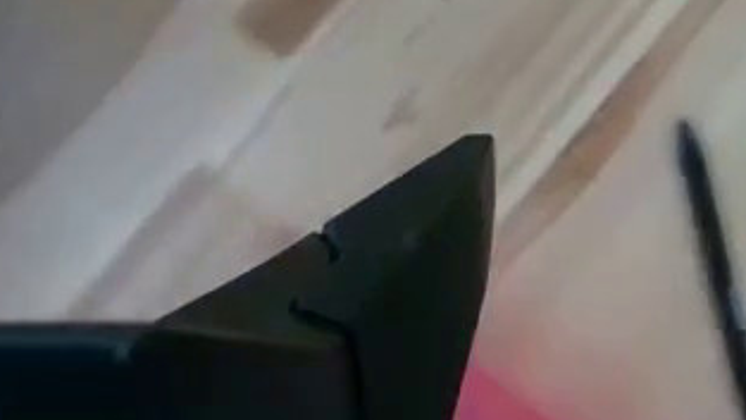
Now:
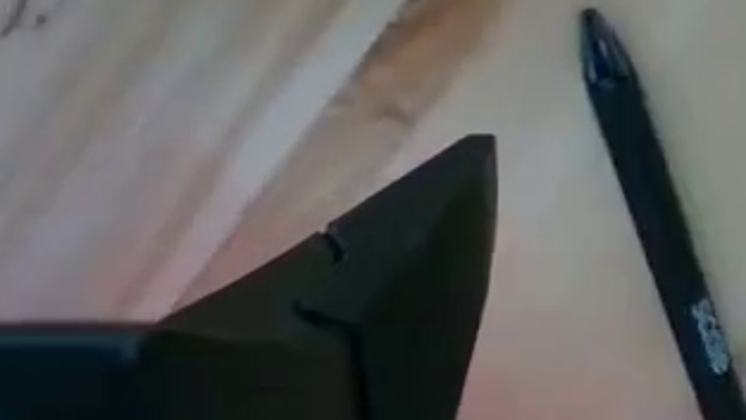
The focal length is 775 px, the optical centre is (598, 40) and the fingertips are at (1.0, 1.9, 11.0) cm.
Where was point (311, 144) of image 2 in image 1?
[536, 191]
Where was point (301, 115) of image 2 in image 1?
[533, 175]
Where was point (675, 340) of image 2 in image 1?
[714, 311]
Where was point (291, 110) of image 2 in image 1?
[529, 171]
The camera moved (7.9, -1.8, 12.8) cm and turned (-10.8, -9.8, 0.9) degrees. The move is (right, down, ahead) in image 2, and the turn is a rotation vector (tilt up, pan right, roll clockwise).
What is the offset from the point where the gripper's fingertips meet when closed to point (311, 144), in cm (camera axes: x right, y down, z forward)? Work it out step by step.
Match in image 1: (536, 191)
Lens distortion: small
Without the rotation = (536, 191) rotated by (10.8, 9.8, -0.9) degrees = (670, 43)
Shift in x = 670 - 311 = 359 px
Pixels from centre = 670 - 598 = 72 px
Depth = (focal length * move right - pixels from centre * move ahead) / shift = (775 * 7.9 - 72 * 12.8) / 359 = (6122.5 - 921.6) / 359 = 5200.9 / 359 = 14.5 cm
Right of the camera = (x - centre x) * depth / focal length = (311 - 598) * 14.5 / 775 = -5.4 cm
Down from the camera = (y - centre y) * depth / focal length = (144 - 40) * 14.5 / 775 = 1.9 cm
Offset = (right, down, depth) - fingertips = (-5.4, 1.9, 14.5) - (1.0, 1.9, 11.0) = (-6.4, 0.0, 3.5) cm
Is that point where the fingertips would close? no
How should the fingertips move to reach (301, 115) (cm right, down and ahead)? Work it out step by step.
Match in image 1: (533, 175)
Lens distortion: small
Without the rotation = (533, 175) rotated by (10.8, 9.8, -0.9) degrees = (667, 27)
Shift in x = 667 - 301 = 366 px
Pixels from centre = 667 - 598 = 69 px
Depth = (focal length * move right - pixels from centre * move ahead) / shift = (775 * 7.9 - 69 * 12.8) / 366 = (6122.5 - 883.2) / 366 = 5239.3 / 366 = 14.3 cm
Right of the camera = (x - centre x) * depth / focal length = (301 - 598) * 14.3 / 775 = -5.5 cm
Down from the camera = (y - centre y) * depth / focal length = (115 - 40) * 14.3 / 775 = 1.4 cm
Offset = (right, down, depth) - fingertips = (-5.5, 1.4, 14.3) - (1.0, 1.9, 11.0) = (-6.5, -0.5, 3.3) cm
Is that point where the fingertips would close? no
